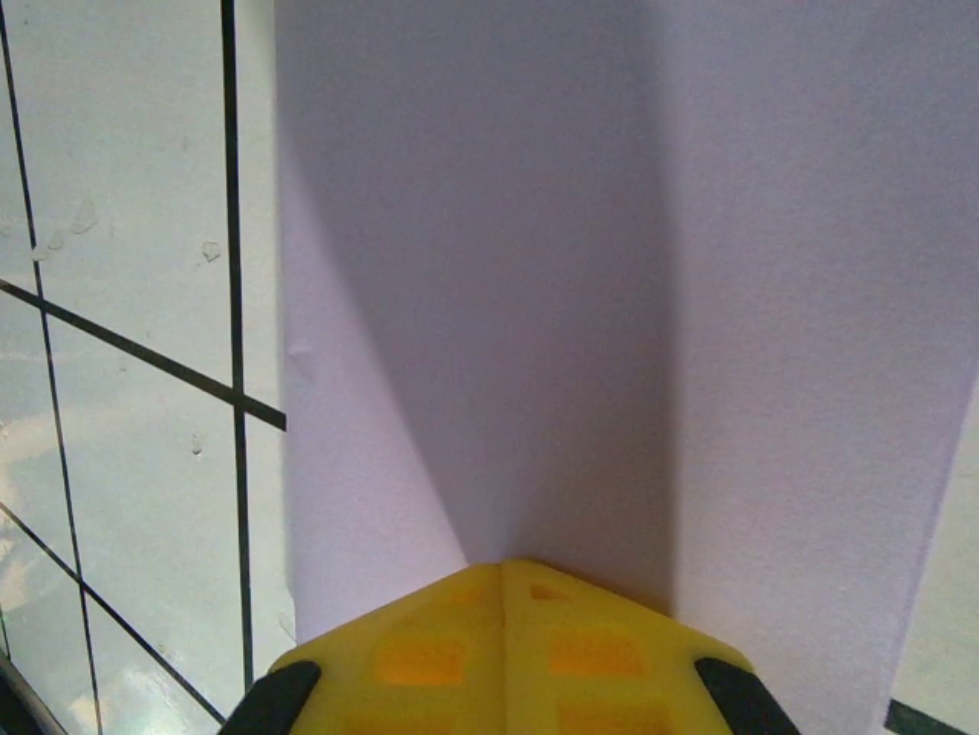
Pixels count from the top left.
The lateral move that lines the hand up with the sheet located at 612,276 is 1.3 cm to the right.
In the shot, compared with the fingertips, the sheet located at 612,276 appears higher.
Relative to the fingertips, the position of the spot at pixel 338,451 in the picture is higher.
